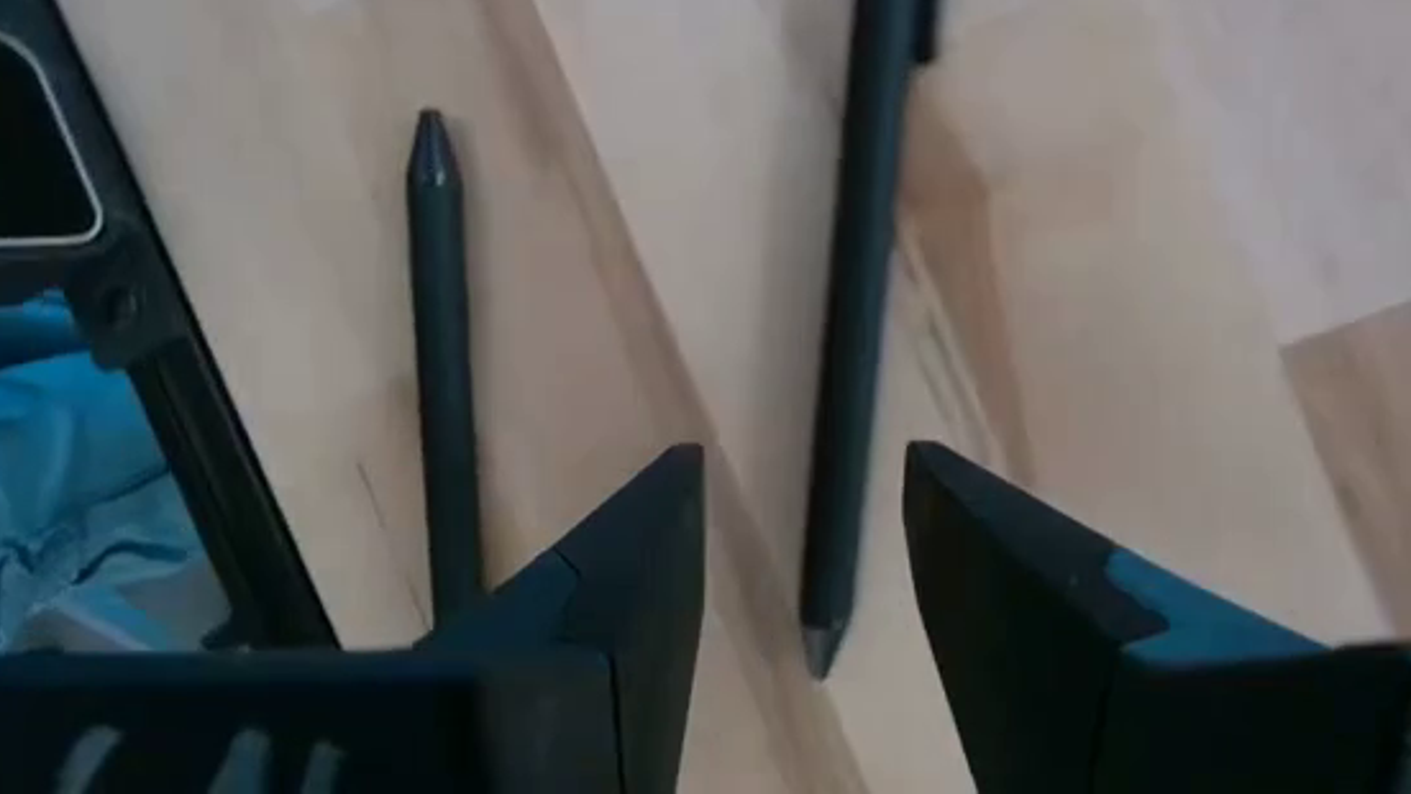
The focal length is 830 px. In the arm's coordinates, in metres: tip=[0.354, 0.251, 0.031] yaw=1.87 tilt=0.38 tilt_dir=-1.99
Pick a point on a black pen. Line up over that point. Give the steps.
Black pen: at (854, 306)
Where the gripper would land: (844, 435)
Gap right in the picture ≈ 0.000 m
Gap up in the picture ≈ 0.021 m
Picture right, in the arm's axes = (cos(yaw), sin(yaw)) = (cos(1.87), sin(1.87)) = (-0.295, 0.956)
Picture up, in the arm's axes = (-sin(yaw), cos(yaw)) = (-0.956, -0.295)
Move = gap right × picture right + gap up × picture up = 0.000 × (-0.295, 0.956) + 0.021 × (-0.956, -0.295) = (-0.020, -0.006) m
New position = tip + move = (0.354, 0.251) + (-0.020, -0.006) = (0.334, 0.245) m
Length of the move = √((-0.020)² + (-0.006)²) = 0.021 m
Already lined up (within 0.02 m)? 0.021 ≥ 0.02, so no
